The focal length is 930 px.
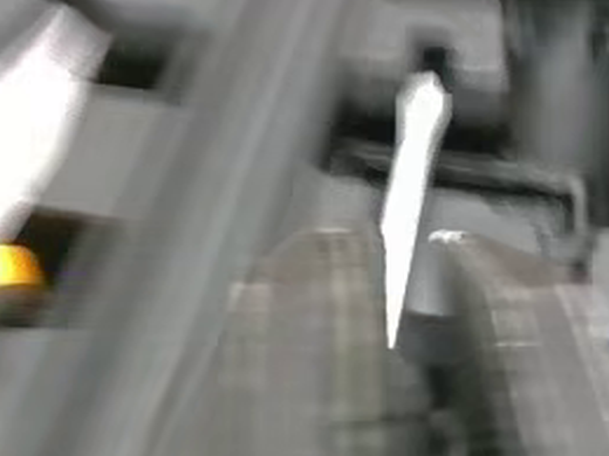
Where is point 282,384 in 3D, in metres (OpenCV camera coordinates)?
(-0.002, 0.011, 0.064)

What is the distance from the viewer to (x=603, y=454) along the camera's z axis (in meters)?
0.06

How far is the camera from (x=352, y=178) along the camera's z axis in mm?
166

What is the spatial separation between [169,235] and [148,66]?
0.06 meters

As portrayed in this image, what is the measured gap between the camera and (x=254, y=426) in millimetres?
61

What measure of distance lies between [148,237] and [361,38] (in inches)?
2.69

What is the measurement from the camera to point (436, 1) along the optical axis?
20.1 cm

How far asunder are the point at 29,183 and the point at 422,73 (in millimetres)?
77

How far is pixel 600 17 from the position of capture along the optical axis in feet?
0.71

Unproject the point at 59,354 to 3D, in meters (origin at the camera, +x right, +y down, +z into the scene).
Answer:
(-0.035, 0.018, 0.132)

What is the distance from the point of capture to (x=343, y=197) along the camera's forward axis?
5.83 inches

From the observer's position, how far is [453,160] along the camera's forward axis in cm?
17.7

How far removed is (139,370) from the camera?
5.06 inches

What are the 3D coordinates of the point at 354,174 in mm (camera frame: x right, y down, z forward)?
(9, -10, 175)

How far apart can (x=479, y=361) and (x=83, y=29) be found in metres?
0.15

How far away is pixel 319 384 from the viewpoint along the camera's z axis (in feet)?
0.21

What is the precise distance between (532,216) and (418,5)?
58 mm
